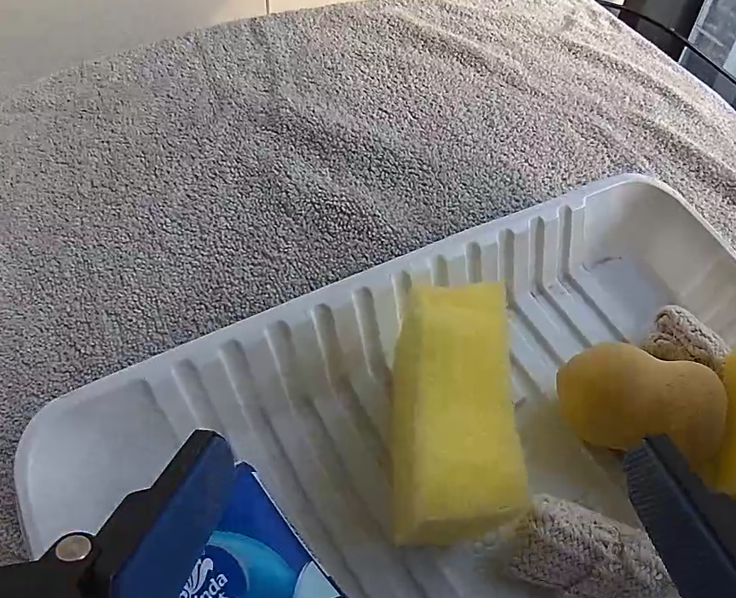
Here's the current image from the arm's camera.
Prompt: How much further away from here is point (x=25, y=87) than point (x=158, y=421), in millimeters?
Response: 133

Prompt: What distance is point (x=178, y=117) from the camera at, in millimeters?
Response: 261

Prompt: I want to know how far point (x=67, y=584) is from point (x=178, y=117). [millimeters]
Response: 250

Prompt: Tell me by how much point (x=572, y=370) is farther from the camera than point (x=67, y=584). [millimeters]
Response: 94

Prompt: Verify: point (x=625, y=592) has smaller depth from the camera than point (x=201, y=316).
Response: Yes

